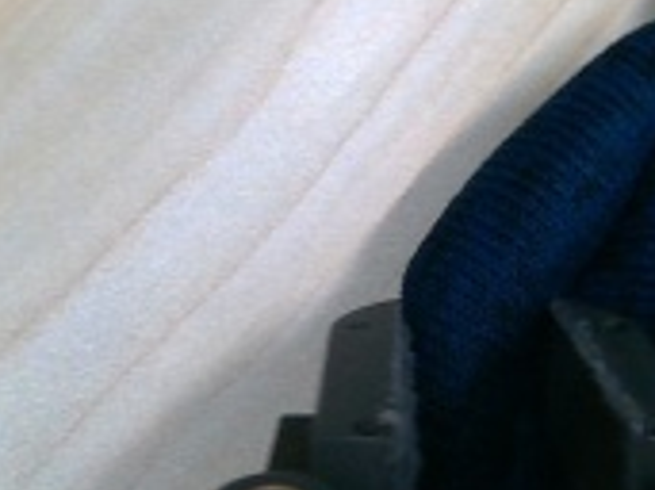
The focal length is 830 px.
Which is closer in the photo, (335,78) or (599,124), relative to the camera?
(599,124)

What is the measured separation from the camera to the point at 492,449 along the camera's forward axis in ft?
0.297

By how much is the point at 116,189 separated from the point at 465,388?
0.197 feet

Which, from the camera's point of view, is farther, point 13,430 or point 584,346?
point 13,430

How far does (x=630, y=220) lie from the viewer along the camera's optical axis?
0.096 meters

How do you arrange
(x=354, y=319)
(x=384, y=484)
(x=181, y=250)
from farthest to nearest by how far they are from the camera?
(x=181, y=250)
(x=354, y=319)
(x=384, y=484)

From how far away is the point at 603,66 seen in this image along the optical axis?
9.8 cm

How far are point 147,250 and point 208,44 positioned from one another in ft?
0.110

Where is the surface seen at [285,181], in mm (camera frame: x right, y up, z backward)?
(-6, 9, -124)

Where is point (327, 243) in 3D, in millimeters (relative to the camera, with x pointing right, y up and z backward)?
(0, 0, -121)

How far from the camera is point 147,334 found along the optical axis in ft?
0.380

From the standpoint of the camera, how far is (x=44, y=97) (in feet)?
0.416

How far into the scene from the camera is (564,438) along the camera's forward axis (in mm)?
85

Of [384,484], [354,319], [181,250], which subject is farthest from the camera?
[181,250]

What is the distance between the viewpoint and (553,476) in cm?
8.8

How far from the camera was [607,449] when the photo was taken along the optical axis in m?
0.073

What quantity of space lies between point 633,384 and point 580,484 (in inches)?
0.49

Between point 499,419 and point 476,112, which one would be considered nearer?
point 499,419

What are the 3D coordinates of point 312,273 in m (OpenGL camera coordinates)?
(-0.002, -0.004, -0.120)

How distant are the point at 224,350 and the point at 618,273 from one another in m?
0.054

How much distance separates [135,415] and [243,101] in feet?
0.159

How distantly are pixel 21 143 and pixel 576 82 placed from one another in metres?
0.077

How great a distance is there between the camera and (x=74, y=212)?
0.397 feet
